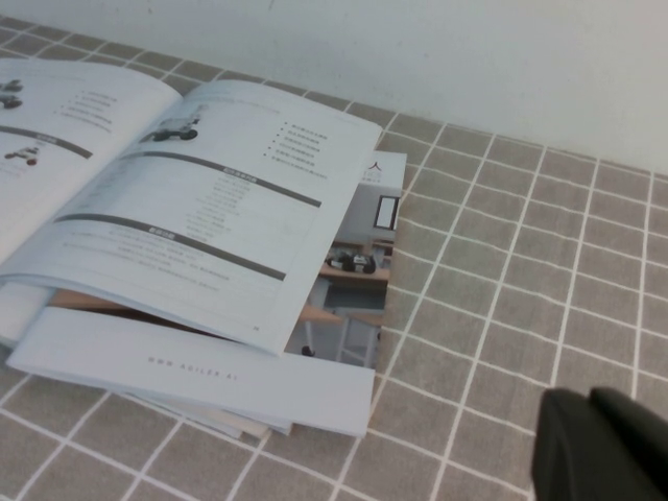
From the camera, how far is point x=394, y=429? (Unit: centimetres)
It's roughly 37.8 cm from the lens.

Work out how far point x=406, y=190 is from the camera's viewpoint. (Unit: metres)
That's 0.562 m.

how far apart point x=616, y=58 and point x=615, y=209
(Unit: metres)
Approximately 0.130 m.

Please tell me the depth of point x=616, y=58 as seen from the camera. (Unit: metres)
The depth is 0.552 m.

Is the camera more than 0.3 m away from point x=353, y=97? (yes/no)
Yes.

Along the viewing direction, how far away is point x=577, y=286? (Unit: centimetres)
Roughly 48.6 cm.

